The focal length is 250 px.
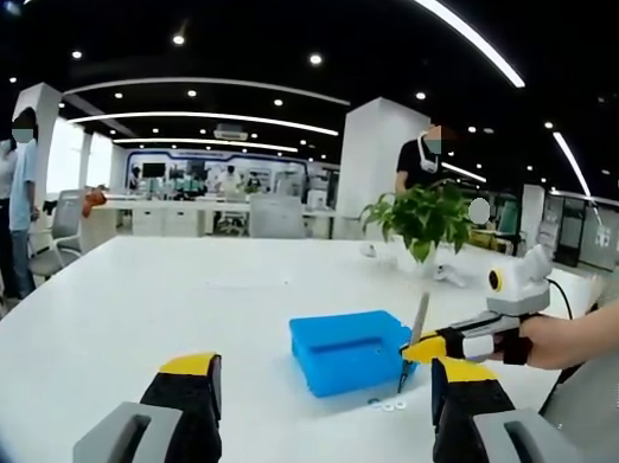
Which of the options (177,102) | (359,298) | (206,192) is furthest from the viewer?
(206,192)

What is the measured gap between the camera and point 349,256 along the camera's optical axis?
990 mm

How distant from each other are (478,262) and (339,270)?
32.60 inches

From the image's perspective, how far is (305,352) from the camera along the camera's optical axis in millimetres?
273

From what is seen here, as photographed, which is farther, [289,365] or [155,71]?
[155,71]

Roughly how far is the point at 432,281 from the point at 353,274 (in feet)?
0.863

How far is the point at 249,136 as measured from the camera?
16.954 feet

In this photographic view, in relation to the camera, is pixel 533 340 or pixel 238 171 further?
pixel 238 171

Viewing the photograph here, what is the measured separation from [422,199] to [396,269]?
0.274 metres

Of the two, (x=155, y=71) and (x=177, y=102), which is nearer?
(x=155, y=71)

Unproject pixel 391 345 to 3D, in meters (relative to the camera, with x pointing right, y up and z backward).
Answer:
(0.129, -0.182, -0.356)

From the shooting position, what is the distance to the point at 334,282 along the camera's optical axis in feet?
2.233

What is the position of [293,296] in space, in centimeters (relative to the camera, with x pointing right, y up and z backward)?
(-3.7, -14.8, -55.6)

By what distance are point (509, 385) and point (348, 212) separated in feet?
11.588

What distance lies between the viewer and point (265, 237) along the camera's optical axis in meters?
1.848

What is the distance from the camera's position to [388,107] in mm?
3149

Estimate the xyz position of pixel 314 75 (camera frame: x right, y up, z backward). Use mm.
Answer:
(33, 2241, -3086)

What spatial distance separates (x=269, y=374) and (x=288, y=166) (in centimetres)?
521.8

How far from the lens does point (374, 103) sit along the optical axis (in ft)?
10.688

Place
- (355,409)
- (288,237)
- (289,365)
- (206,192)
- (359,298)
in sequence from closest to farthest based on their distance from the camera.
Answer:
1. (355,409)
2. (289,365)
3. (359,298)
4. (288,237)
5. (206,192)

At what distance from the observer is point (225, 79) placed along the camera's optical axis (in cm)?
318.9

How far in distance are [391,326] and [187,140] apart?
230.66 inches

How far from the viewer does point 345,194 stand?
12.553ft
